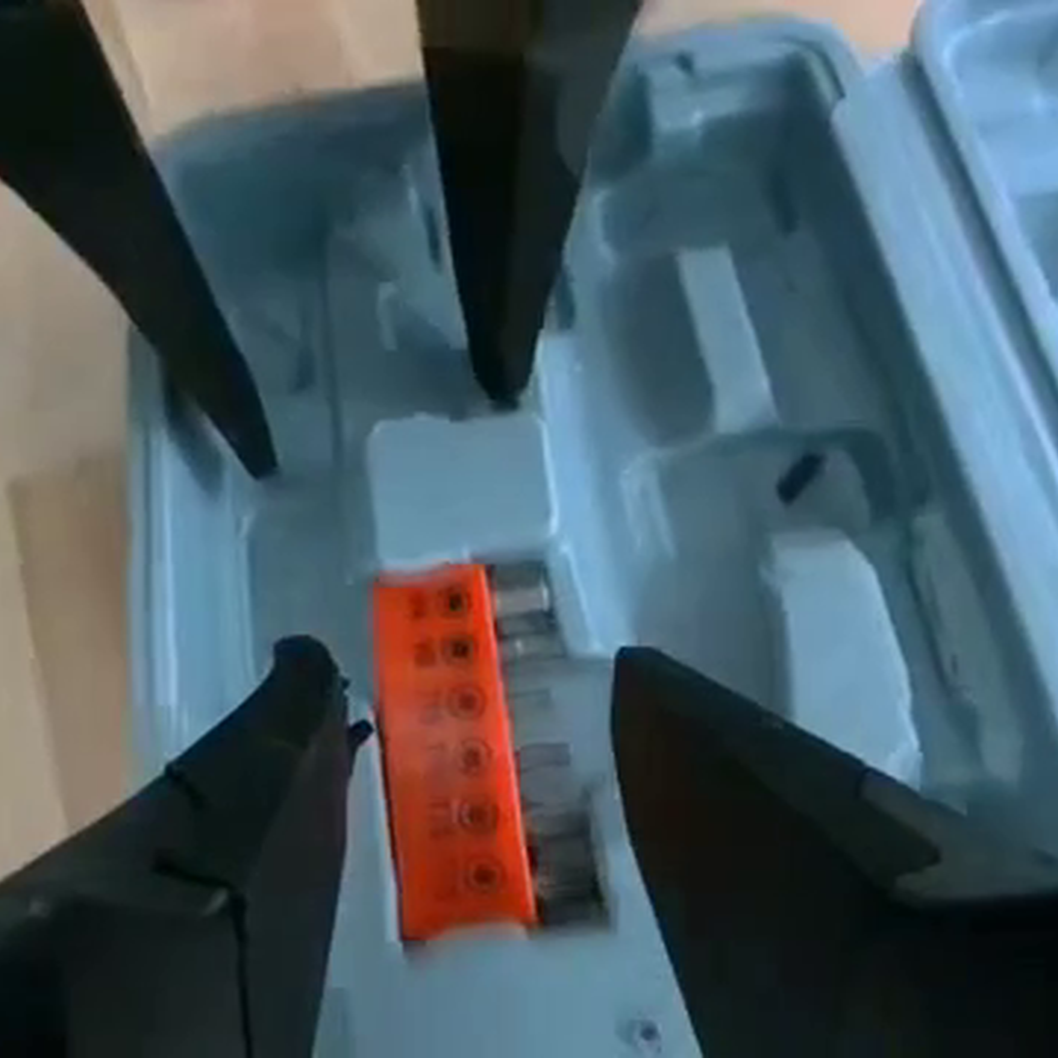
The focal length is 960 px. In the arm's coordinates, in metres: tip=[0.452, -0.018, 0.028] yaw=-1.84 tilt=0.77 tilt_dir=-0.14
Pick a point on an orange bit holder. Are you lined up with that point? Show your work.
Orange bit holder: pixel (451, 745)
Spot straight below the gripper: (500, 724)
Error right in the image ≈ -0.006 m
Error up in the image ≈ -0.003 m
Image right, in the arm's axes = (cos(yaw), sin(yaw)) = (cos(-1.84), sin(-1.84)) = (-0.266, -0.964)
Image up, in the arm's axes = (-sin(yaw), cos(yaw)) = (0.964, -0.266)
Move = error right · image right + error up · image up = -0.006 · (-0.266, -0.964) + (-0.003) · (0.964, -0.266) = (-0.001, 0.007) m
Target = tip + move = (0.452, -0.018) + (-0.001, 0.007) = (0.451, -0.011) m
Length of the move = √((-0.001)² + 0.007²) = 0.007 m
Lined up (within 0.02 m)? 0.007 < 0.02, so yes
